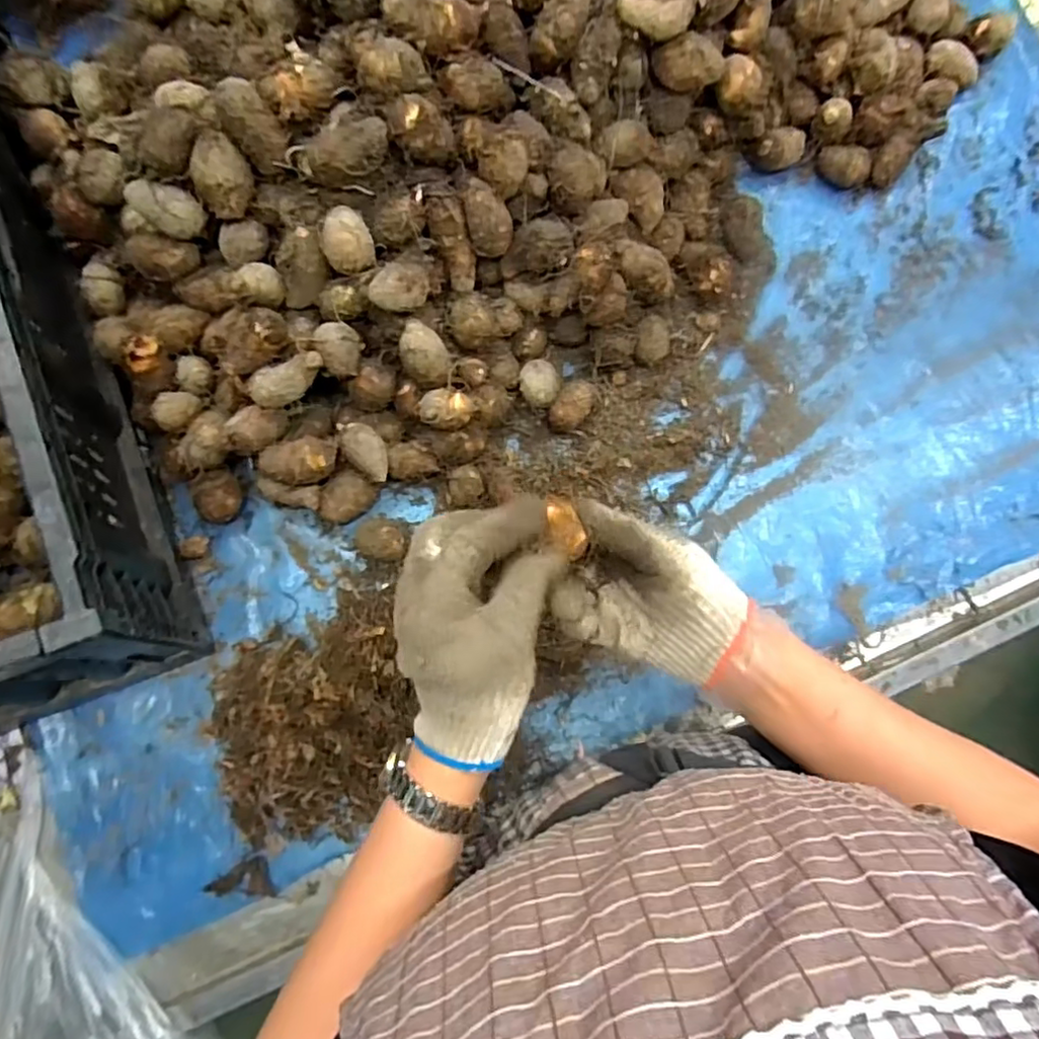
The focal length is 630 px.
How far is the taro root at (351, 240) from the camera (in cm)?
48.9
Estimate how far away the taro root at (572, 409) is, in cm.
56.6
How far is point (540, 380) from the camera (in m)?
0.551
